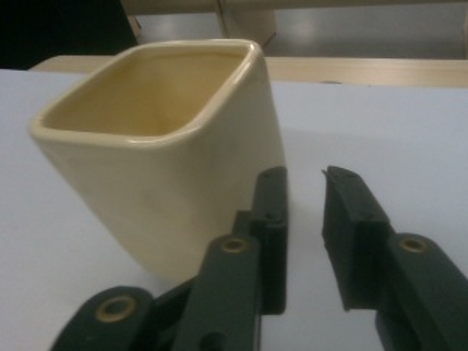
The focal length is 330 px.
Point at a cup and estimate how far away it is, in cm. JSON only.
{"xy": [143, 111], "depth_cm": 18.1}
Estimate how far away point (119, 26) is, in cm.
128.8
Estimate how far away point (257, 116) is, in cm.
14.8
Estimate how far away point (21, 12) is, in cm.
102.9
